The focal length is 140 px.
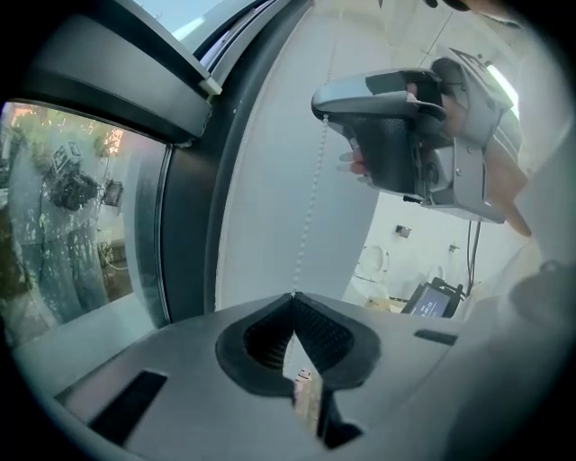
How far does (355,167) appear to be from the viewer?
124 mm

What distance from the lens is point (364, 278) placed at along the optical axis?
135.0cm

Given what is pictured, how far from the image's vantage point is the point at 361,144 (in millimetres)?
104

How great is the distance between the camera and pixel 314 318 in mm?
79

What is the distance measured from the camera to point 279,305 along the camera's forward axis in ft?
0.284

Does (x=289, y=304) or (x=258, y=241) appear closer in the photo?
(x=289, y=304)

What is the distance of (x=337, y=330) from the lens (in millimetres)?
62

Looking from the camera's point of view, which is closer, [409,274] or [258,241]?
[258,241]

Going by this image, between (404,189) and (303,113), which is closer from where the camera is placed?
(404,189)

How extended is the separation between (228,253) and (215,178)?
132 millimetres

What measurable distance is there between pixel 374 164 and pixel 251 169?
17.4 centimetres

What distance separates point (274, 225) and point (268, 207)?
3.0 cm

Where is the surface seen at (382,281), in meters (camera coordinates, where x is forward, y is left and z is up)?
(1.317, -1.067, -0.601)

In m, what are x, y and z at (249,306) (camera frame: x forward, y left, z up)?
(0.082, 0.027, -0.053)

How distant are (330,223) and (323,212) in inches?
0.82

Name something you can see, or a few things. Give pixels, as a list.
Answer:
- bead chain (310, 206)

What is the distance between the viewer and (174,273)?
0.223 meters

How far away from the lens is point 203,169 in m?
0.179
